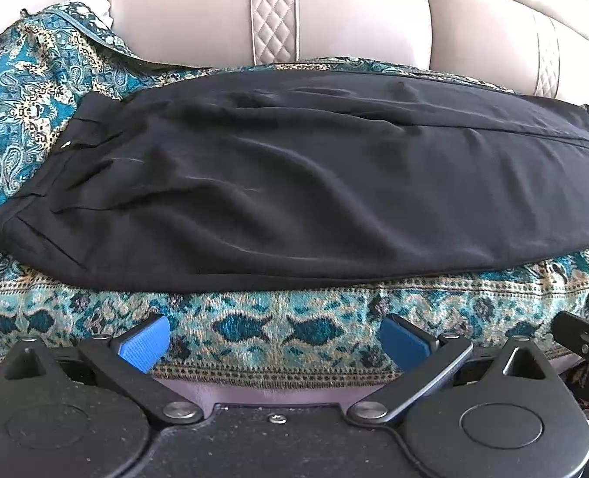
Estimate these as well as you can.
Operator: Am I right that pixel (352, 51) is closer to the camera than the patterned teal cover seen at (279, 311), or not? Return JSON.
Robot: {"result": false}
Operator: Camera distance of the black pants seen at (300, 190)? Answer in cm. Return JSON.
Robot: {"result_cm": 27.3}
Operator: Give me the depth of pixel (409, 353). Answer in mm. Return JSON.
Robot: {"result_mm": 106}
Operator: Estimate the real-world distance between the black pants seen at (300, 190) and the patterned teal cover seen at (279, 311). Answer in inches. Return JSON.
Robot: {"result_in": 4.2}
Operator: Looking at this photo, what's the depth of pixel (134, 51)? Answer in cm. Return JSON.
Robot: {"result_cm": 53.2}
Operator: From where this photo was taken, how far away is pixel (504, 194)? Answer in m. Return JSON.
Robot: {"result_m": 0.280}
